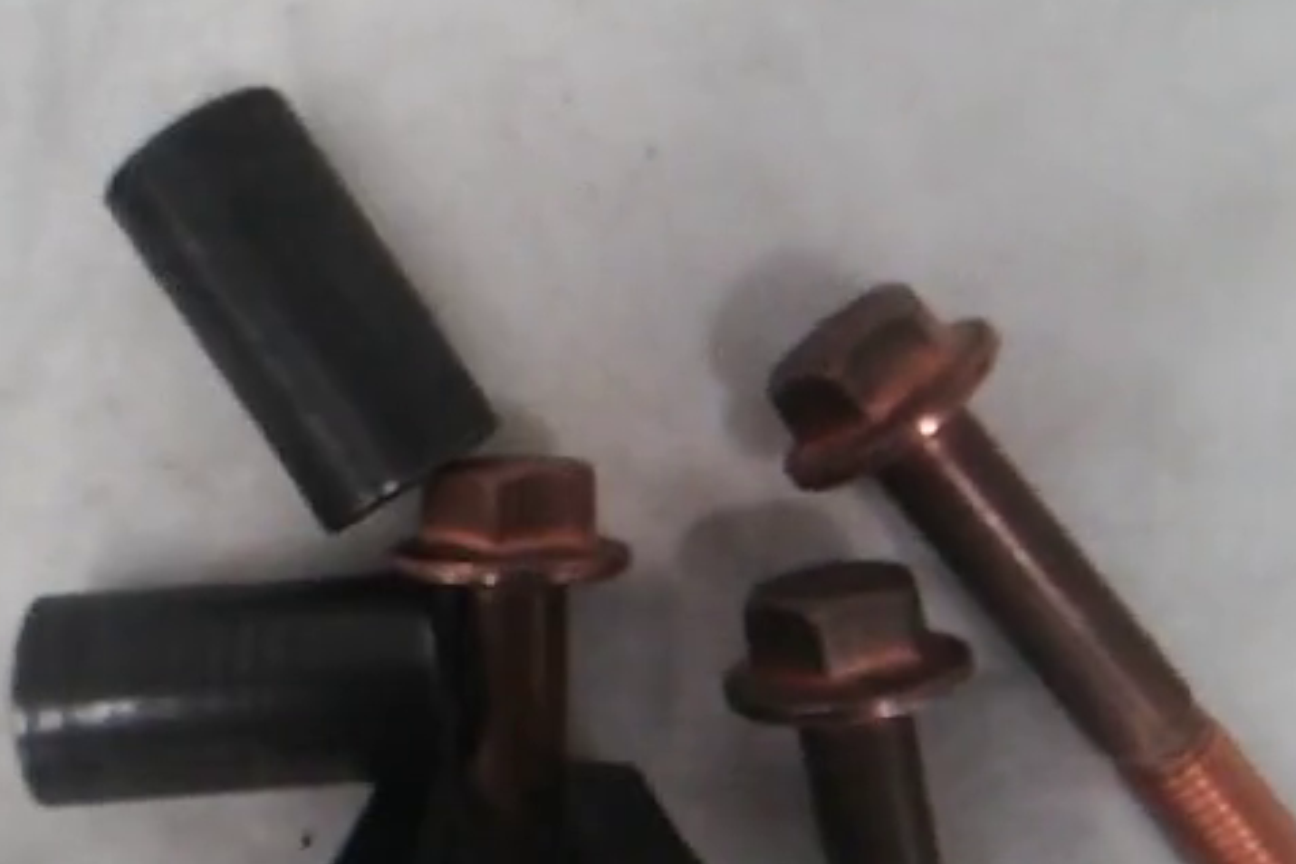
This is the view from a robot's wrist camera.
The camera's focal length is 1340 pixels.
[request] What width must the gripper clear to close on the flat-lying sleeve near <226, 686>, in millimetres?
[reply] approx. 16 millimetres
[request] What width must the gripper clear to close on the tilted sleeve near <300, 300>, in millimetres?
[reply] approx. 16 millimetres
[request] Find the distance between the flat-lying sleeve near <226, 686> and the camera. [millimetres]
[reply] approx. 101 millimetres
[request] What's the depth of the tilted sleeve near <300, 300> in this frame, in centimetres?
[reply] approx. 10.0 centimetres
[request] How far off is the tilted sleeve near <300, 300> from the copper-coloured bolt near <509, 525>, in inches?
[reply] approx. 0.9 inches
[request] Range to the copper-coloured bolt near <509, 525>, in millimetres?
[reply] approx. 101 millimetres
